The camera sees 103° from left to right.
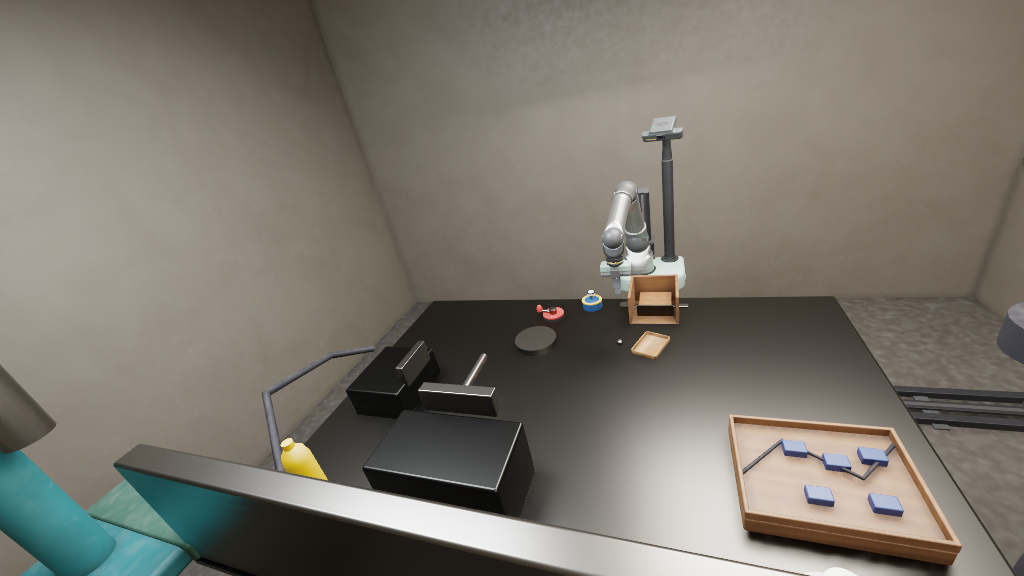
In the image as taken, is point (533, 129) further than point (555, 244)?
No

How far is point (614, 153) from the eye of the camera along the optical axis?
2.989 meters

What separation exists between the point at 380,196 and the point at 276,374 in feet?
5.934

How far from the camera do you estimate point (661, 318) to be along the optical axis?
1758 mm

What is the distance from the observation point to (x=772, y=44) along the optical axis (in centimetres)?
241.6

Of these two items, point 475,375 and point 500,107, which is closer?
point 475,375

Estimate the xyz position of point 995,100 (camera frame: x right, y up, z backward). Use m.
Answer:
(2.646, 1.026, -2.240)

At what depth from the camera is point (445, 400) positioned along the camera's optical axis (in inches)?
46.81

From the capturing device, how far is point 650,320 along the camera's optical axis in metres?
1.761

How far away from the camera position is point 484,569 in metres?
0.654

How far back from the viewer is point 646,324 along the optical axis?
5.718ft

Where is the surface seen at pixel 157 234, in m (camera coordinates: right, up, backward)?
(-1.881, 0.284, -2.172)

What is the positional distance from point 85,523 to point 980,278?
454.7 cm

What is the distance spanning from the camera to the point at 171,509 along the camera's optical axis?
1025 mm

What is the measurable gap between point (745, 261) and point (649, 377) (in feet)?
6.943

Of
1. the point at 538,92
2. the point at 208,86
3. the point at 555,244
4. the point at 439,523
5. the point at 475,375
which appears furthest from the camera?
the point at 555,244

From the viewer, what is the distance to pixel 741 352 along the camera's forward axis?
1.479 meters

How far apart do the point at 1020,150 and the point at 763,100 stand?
54.18 inches

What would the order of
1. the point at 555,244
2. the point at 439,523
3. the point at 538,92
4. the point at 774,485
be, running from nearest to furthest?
the point at 439,523 < the point at 774,485 < the point at 538,92 < the point at 555,244

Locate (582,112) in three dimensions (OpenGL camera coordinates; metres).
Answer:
(0.503, 1.252, -2.921)

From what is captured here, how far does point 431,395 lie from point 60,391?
1.880m

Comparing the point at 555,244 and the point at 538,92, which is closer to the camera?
the point at 538,92

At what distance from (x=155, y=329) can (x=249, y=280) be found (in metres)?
0.582
